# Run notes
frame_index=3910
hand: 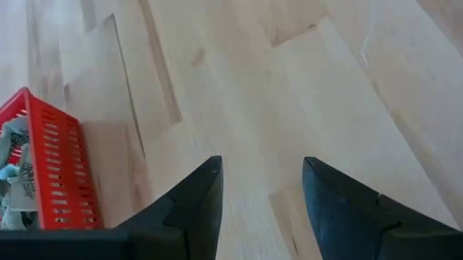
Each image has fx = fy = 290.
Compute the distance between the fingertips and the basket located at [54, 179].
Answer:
7.3 in
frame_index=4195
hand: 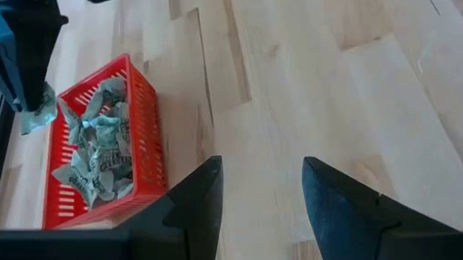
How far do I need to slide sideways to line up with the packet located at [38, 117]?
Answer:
left 6.3 in
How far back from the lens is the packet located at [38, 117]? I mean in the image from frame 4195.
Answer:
8.7 in
